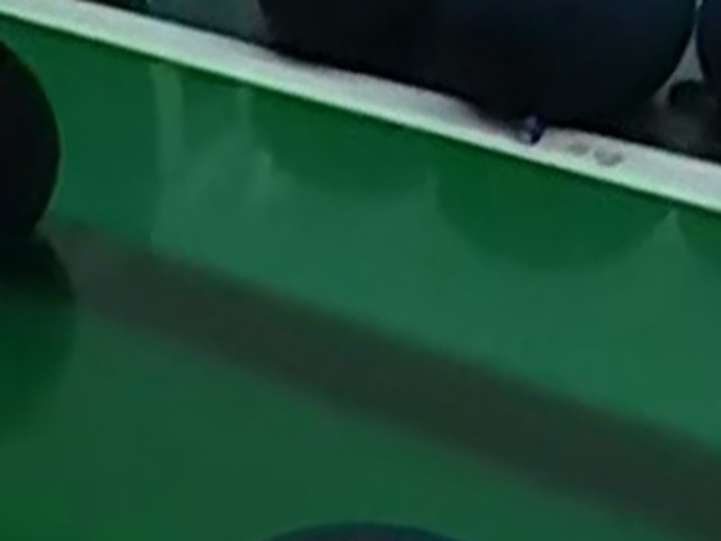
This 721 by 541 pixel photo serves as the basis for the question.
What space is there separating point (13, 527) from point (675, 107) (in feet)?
1.409

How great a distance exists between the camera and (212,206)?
1.267m

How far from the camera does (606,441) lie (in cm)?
65.7

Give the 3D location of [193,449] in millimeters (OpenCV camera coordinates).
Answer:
(-74, 79, 734)

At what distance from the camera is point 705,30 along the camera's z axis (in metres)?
0.908

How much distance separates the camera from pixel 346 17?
97.4 centimetres

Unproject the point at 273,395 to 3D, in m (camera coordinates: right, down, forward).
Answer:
(-0.038, 0.055, 0.733)

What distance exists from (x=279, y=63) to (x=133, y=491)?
12.82 inches

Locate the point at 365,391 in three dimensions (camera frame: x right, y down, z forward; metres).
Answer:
(0.002, 0.051, 0.714)

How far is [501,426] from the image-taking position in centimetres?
68.1

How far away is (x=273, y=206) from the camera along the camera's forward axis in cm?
124.1

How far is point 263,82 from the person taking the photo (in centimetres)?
99.3

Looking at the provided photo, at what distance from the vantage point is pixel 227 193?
1259mm

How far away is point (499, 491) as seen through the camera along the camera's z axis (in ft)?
2.251

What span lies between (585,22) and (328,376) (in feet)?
1.049
